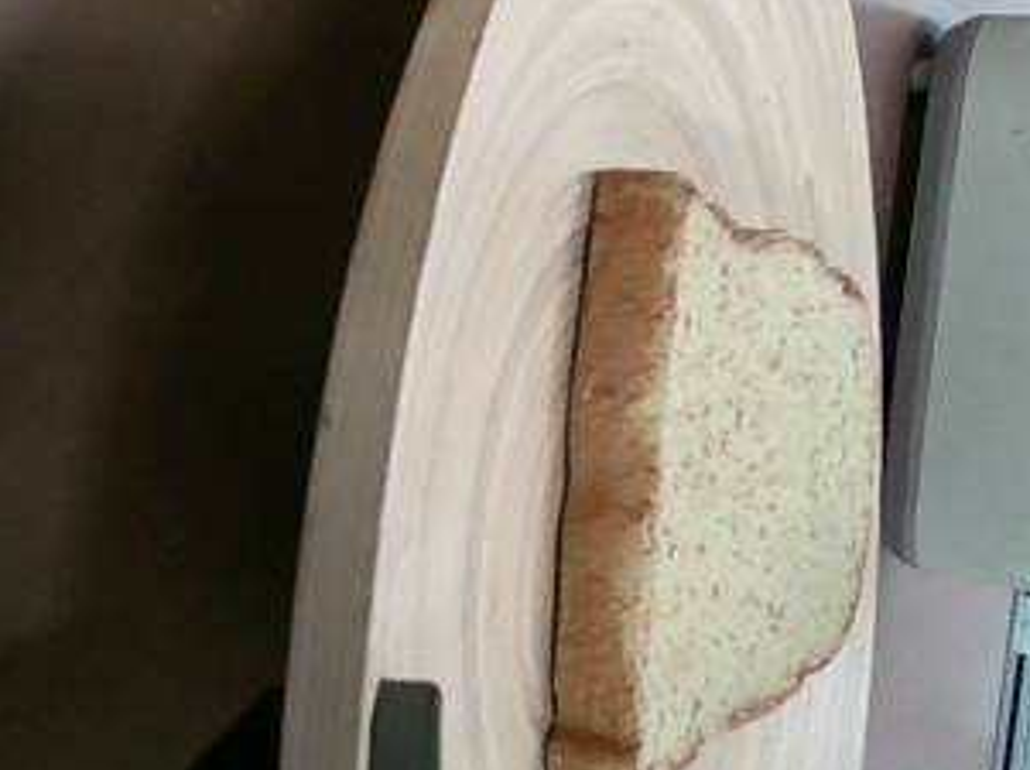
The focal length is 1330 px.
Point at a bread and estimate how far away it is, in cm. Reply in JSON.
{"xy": [727, 381], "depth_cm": 24.9}
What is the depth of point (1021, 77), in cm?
54.6
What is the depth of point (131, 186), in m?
0.168
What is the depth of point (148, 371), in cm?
17.5
